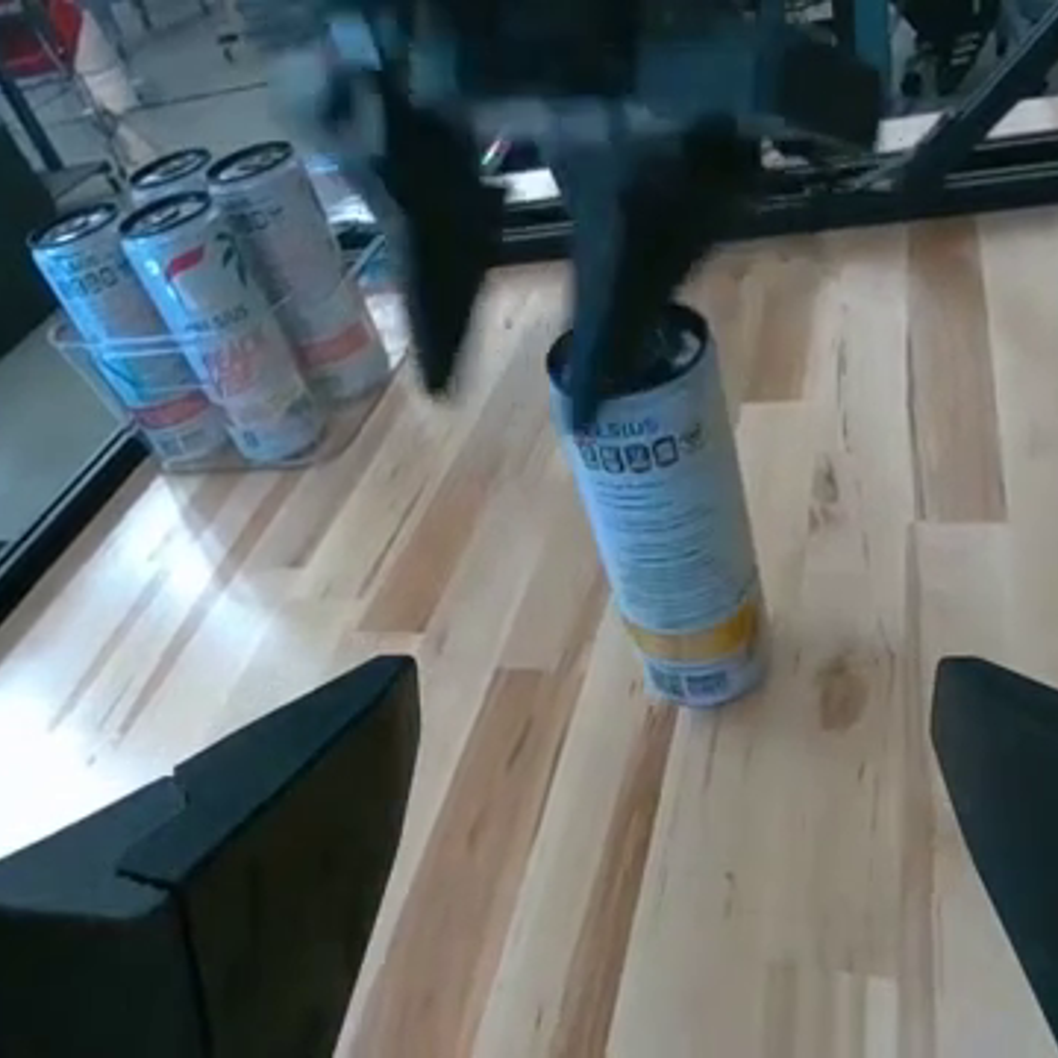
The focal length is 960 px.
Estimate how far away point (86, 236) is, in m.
0.529
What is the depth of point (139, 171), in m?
0.596
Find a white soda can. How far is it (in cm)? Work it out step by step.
Position in the image: (265, 204)
Opposite edges: (244, 152), (363, 391)
Size in pixels = sqrt((363 - 244)^2 + (391 - 152)^2) = 267 px
Real size ≈ 15.9 cm
Depth = focal length * real size / size in pixels = 960 * 15.9 / 267 = 57.2 cm
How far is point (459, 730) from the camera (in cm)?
41.1
